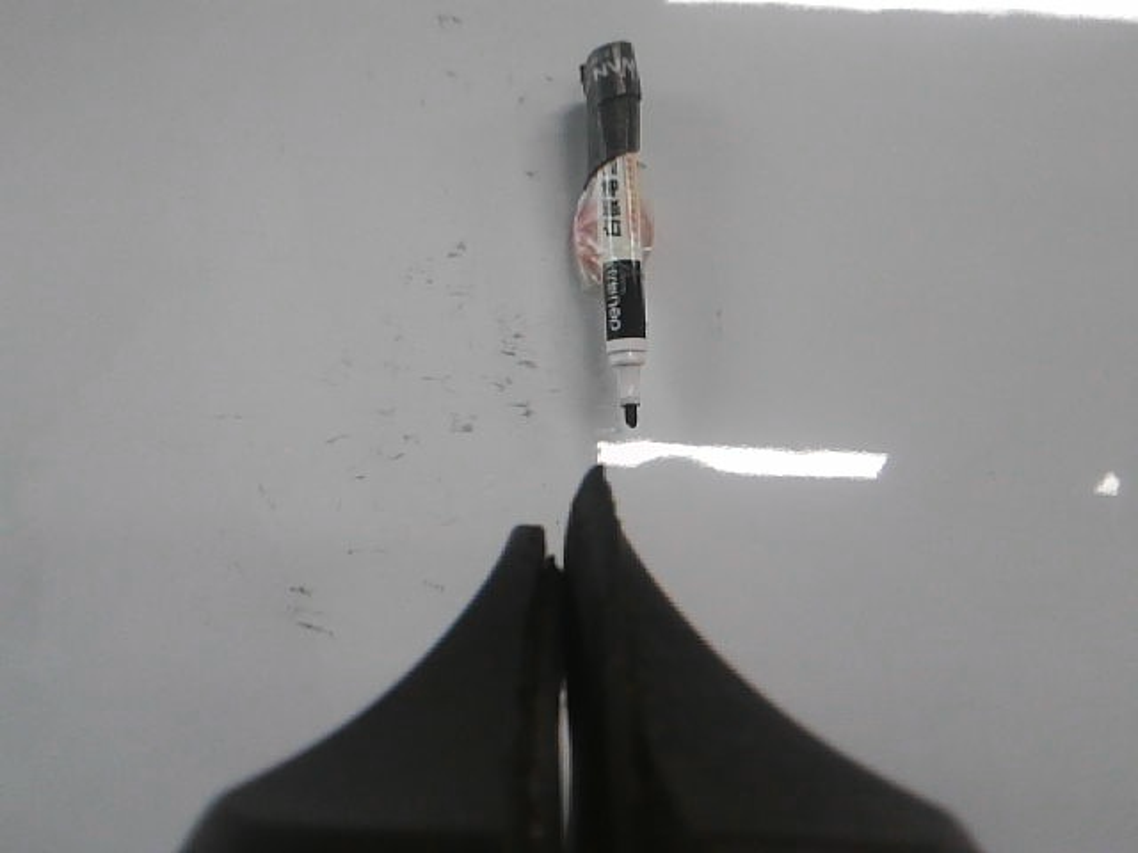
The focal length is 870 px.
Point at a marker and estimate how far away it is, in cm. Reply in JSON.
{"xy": [610, 223], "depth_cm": 30.8}
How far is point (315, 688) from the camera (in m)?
0.31
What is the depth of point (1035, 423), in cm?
32.9
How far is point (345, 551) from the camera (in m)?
0.32
